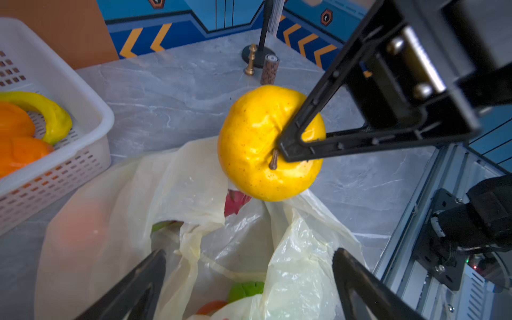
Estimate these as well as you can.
Question: Compared with the yellow fruit at column 260, row 144, is the green fruit at column 245, row 288 down or up in the picture?
Answer: Down.

Question: From the camera's point of view, does the yellow fruit at column 260, row 144 need to move closer or farther to get to the green fruit at column 245, row 288?
Answer: Farther.

